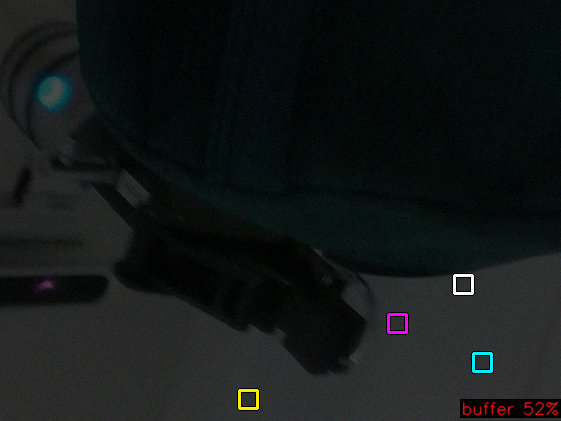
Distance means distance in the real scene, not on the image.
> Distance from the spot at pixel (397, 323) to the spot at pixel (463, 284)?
Straight-line distance, the spot at pixel (463, 284) to the spot at pixel (397, 323): 11.1 centimetres.
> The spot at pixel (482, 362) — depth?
The range from the camera to the spot at pixel (482, 362) is 72.8 centimetres.
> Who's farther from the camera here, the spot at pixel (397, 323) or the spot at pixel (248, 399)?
Comparing the spot at pixel (248, 399) and the spot at pixel (397, 323), the more distant object is the spot at pixel (248, 399).
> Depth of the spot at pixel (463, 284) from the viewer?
The spot at pixel (463, 284) lies at roughly 79.3 centimetres from the camera.
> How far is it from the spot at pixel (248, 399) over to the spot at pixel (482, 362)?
The vector from the spot at pixel (248, 399) to the spot at pixel (482, 362) has a length of 53.2 centimetres.
